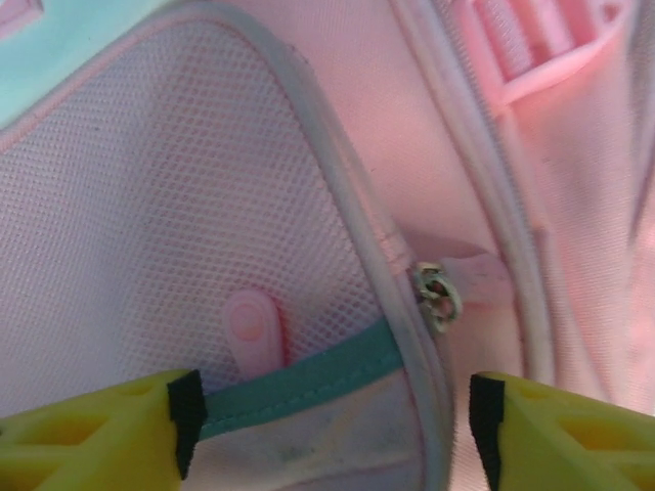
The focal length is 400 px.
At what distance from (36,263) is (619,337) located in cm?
15.5

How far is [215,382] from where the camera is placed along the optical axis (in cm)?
9.2

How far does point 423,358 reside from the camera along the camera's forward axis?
0.260ft

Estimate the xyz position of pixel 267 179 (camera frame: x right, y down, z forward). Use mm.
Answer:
(-13, -14, 85)

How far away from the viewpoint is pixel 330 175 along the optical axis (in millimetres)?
81

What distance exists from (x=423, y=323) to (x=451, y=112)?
5.6 cm

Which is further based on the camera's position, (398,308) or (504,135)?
(504,135)

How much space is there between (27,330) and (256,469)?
0.07 meters

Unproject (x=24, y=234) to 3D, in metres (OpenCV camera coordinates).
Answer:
(-0.080, -0.003, 0.104)

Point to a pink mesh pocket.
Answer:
(174,235)

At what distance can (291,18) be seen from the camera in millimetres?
106

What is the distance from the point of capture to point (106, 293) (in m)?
0.10

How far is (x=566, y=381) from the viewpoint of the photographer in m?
0.10

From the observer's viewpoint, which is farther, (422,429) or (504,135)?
(504,135)

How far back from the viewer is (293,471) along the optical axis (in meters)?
0.09

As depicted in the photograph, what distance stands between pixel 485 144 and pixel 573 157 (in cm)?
2.4

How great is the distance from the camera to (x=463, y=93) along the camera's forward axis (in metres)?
0.10
